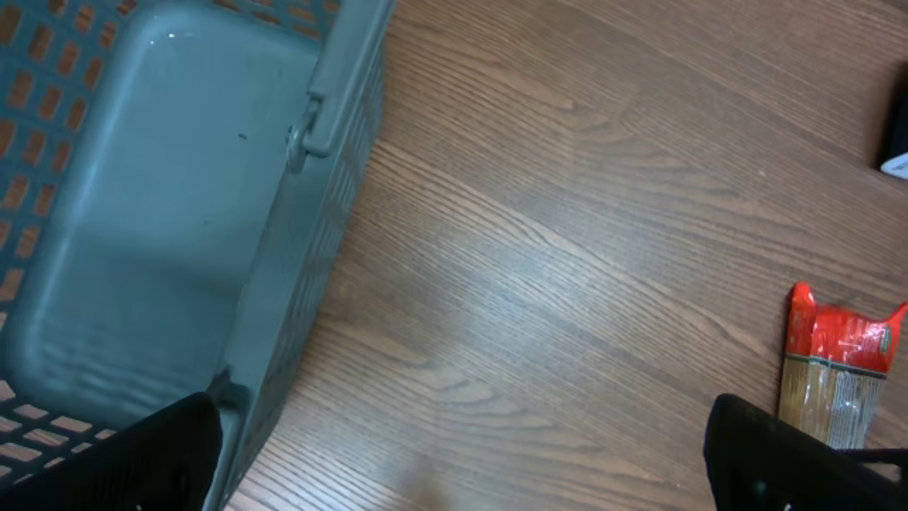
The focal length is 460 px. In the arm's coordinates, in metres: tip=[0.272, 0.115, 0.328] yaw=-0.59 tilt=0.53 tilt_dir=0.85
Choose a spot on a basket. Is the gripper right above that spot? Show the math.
Basket: pixel (190, 108)
Spot straight below the gripper: (426, 316)
Error right in the image ~ -0.216 m
Error up in the image ~ 0.185 m
Image right, in the arm's axes = (cos(yaw), sin(yaw)) = (cos(-0.59), sin(-0.59)) = (0.831, -0.556)
Image up, in the arm's axes = (-sin(yaw), cos(yaw)) = (0.556, 0.831)
Move = error right * image right + error up * image up = -0.216 * (0.831, -0.556) + 0.185 * (0.556, 0.831) = (-0.077, 0.274) m
Goal = tip + move = (0.272, 0.115) + (-0.077, 0.274) = (0.195, 0.389) m
Length of the move = sqrt((-0.077)**2 + 0.274**2) = 0.285 m
Lined up (within 0.02 m)? 0.285 >= 0.02, so no
